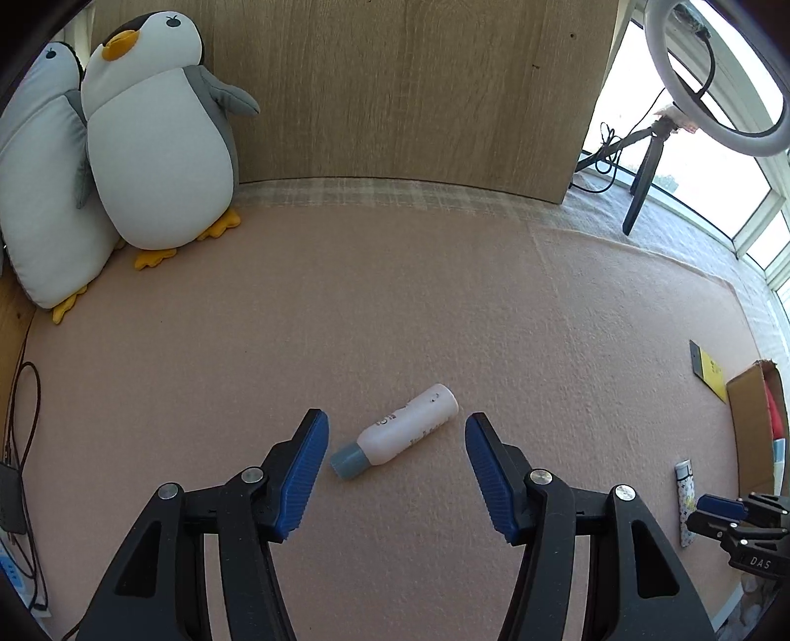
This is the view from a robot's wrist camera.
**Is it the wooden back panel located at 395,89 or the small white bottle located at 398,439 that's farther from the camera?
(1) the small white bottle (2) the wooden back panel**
2

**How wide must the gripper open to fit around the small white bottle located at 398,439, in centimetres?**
2.1 cm

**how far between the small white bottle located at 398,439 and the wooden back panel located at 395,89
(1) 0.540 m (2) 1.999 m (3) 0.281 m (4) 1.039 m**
3

